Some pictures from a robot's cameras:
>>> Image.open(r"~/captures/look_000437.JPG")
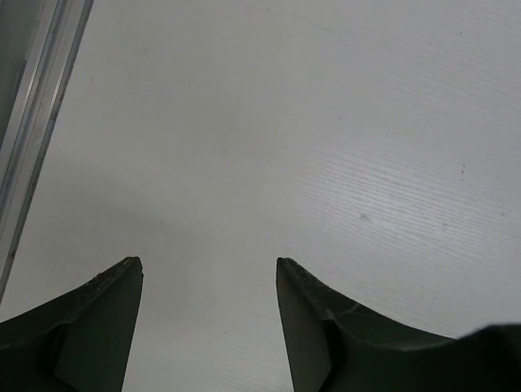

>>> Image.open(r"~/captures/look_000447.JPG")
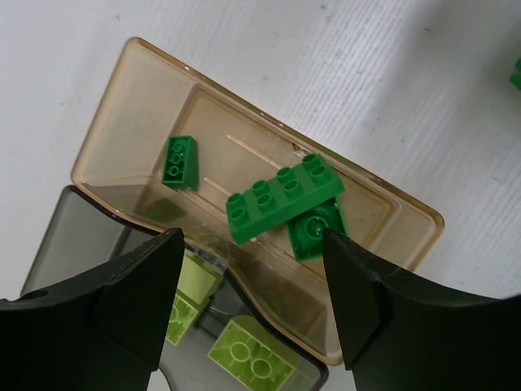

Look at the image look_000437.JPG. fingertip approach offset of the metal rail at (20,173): 14.0 cm.
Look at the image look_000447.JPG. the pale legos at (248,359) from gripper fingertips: 9.2 cm.
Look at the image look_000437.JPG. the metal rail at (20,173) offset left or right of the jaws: Left by 15.6 cm.
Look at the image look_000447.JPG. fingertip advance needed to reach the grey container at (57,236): 1.3 cm.
